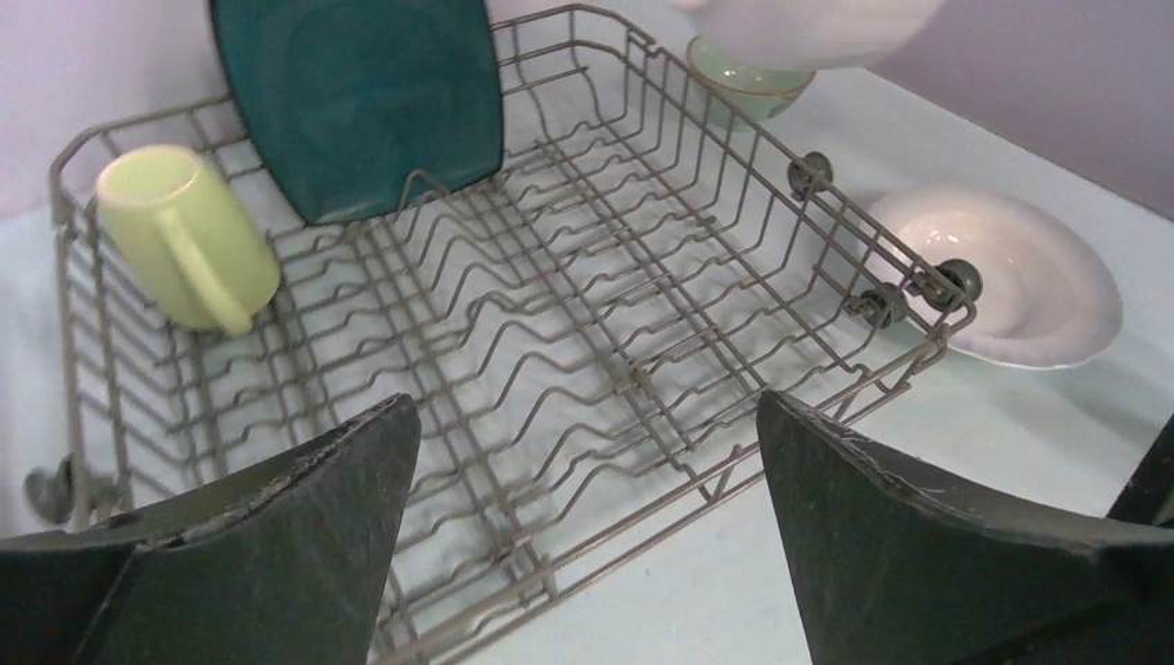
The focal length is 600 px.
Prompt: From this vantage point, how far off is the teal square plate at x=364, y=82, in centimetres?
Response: 41.4 centimetres

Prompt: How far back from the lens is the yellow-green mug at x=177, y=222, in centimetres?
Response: 35.3 centimetres

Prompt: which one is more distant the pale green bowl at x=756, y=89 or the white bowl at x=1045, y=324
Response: the pale green bowl

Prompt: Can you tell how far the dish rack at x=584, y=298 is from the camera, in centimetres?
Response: 44.4 centimetres

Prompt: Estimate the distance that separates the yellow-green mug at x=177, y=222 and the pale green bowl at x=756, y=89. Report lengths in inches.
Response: 19.7 inches

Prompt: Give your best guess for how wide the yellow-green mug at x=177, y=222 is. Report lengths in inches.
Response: 3.0 inches

